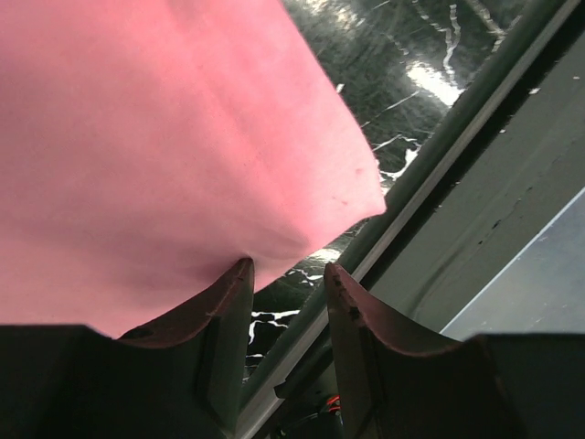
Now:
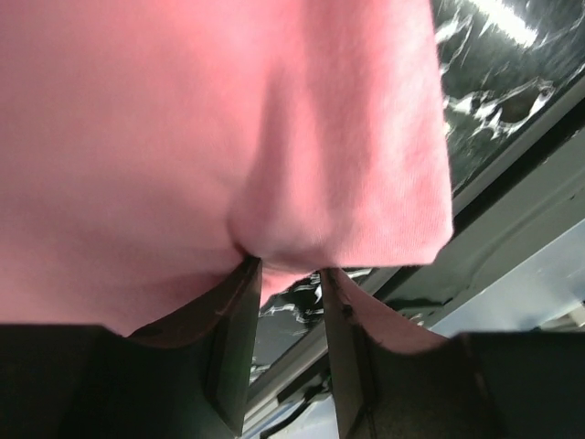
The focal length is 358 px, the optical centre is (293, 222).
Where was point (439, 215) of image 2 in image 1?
[309, 233]
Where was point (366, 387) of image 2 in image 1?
on the gripper
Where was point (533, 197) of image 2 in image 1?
[442, 240]
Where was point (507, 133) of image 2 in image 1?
[392, 178]
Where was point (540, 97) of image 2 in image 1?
[410, 148]
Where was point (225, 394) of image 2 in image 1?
on the gripper
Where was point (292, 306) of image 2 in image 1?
hidden
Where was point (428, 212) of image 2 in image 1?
[299, 230]
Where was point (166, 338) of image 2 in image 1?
on the gripper
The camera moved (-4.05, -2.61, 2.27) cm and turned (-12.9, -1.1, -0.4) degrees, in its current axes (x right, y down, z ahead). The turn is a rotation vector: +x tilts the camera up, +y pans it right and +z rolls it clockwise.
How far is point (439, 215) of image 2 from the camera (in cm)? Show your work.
Match in image 1: (309, 233)
Lens distortion: small
Without the rotation = (309, 233) rotated by (12.9, 1.1, 0.4) degrees = (316, 152)
Shift in x = 316 − 439 = -123 px
Pixels from centre = 316 − 293 = 23 px
Depth = (focal length × move right − pixels from centre × move ahead) / shift = (358 × (-4.05) − 23 × 2.27) / (-123) = (-1449.9 − 52.21) / (-123) = -1502.11 / (-123) = 12.2 cm
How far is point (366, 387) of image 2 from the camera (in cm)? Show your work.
Match in image 1: it moves with the camera, so can't triangulate
Depth by eye ≈ 7.1 cm
